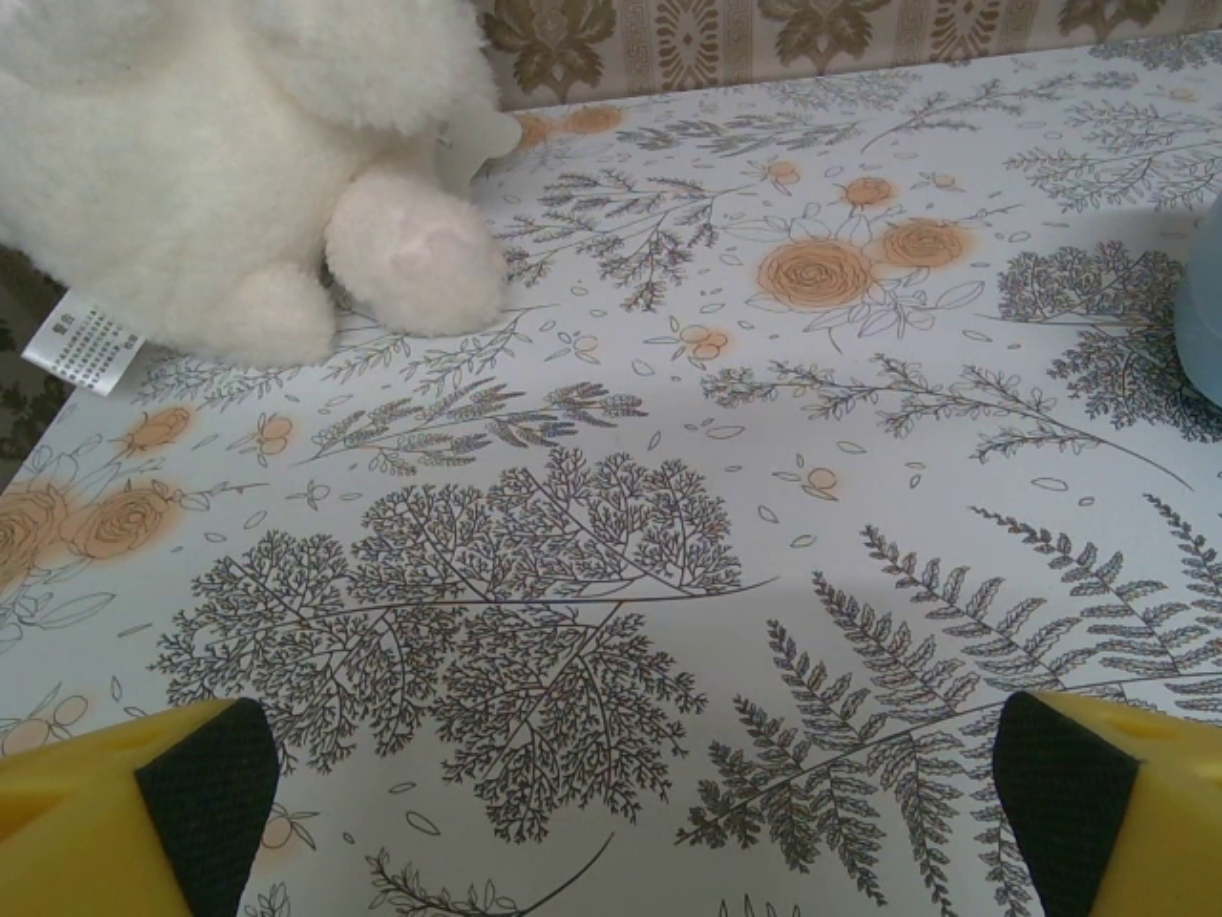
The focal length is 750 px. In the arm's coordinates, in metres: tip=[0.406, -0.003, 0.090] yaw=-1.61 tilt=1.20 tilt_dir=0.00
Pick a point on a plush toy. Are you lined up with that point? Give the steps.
Plush toy: at (197, 148)
Spot straight below the gripper: (673, 881)
Offset right in the image ≈ -0.123 m
Offset up in the image ≈ 0.174 m
Image right, in the arm's axes = (cos(yaw), sin(yaw)) = (cos(-1.61), sin(-1.61)) = (-0.039, -0.999)
Image up, in the arm's axes = (-sin(yaw), cos(yaw)) = (0.999, -0.039)
Move = offset right × image right + offset up × image up = -0.123 × (-0.039, -0.999) + 0.174 × (0.999, -0.039) = (0.179, 0.116) m
New position = tip + move = (0.406, -0.003) + (0.179, 0.116) = (0.585, 0.113) m
Distance to move = √(0.179² + 0.116²) = 0.213 m
Lined up (within 0.02 m)? 0.213 ≥ 0.02, so no
